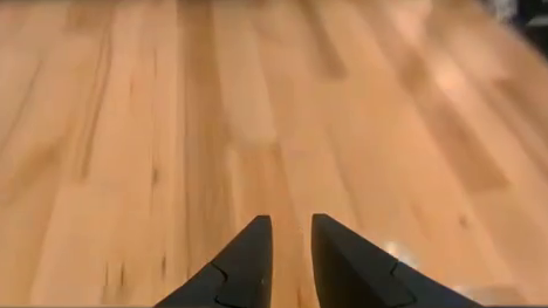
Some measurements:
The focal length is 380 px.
viewer distance to point (x=124, y=250): 9.8 inches
point (x=7, y=31) depth value: 16.4 inches
camera-to-point (x=349, y=35) distance: 17.6 inches
